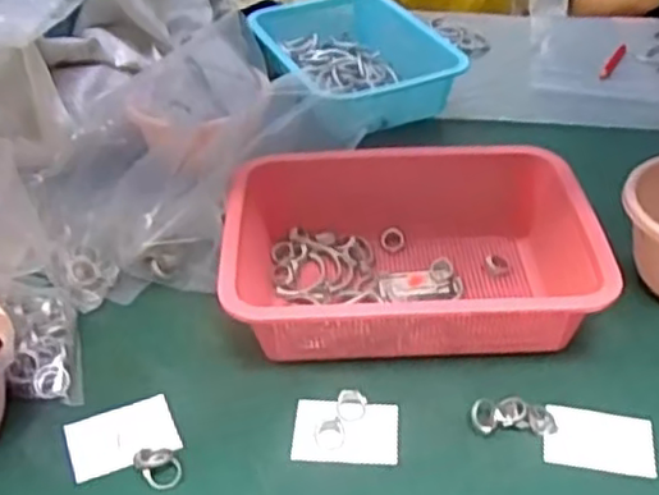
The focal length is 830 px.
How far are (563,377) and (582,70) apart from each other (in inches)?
22.19

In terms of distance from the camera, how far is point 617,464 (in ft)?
1.913

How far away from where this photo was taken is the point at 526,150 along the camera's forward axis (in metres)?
0.755

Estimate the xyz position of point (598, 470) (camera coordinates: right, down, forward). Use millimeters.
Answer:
(187, 154, 580)

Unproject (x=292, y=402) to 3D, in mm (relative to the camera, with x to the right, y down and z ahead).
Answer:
(-28, 117, 633)

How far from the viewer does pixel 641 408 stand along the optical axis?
2.034 feet

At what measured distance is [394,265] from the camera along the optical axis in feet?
2.500

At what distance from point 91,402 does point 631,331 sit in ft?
1.427

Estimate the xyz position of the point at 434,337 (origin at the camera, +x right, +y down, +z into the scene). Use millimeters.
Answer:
(85, 73, 676)

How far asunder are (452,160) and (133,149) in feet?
1.046

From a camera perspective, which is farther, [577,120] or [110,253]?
[577,120]

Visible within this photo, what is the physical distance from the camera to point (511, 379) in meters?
0.647

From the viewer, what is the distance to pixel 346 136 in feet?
3.009

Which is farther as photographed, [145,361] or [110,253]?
[110,253]

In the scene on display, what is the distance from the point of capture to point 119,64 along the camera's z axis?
0.910m

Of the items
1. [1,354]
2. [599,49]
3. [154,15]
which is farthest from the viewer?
[599,49]

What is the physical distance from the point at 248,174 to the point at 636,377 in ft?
1.205

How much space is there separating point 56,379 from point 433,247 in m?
0.353

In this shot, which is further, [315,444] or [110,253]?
[110,253]

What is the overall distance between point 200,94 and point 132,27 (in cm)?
19.2

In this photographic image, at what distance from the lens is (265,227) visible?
772 millimetres

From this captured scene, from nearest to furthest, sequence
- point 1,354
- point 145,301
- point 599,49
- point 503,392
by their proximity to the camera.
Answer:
1. point 1,354
2. point 503,392
3. point 145,301
4. point 599,49

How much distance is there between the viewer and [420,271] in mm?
752
